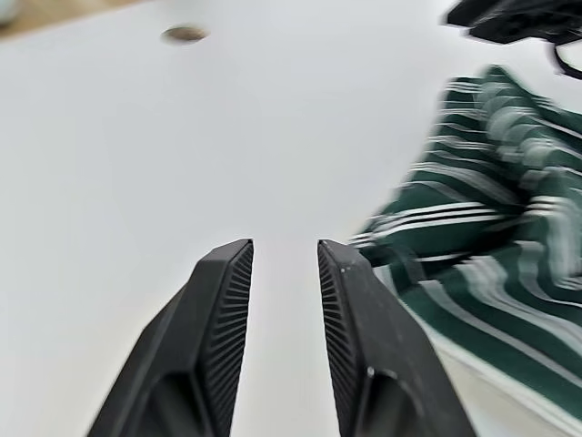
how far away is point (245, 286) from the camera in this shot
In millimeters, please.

80

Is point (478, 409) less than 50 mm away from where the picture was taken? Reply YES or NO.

NO

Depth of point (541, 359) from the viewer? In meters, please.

0.130

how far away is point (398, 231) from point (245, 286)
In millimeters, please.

122

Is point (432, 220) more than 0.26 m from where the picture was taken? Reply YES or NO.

NO

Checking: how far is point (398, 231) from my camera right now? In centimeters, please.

17.1

